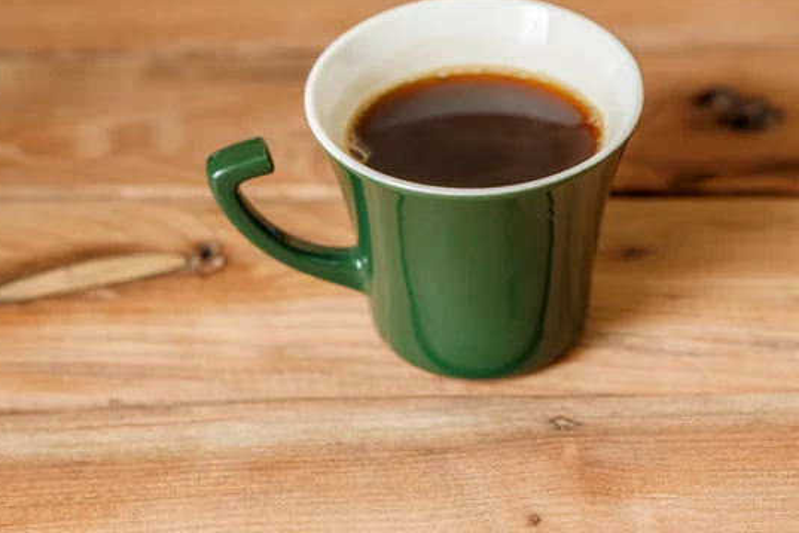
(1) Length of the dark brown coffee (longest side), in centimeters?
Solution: 6.7
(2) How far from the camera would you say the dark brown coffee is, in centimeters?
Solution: 48.9
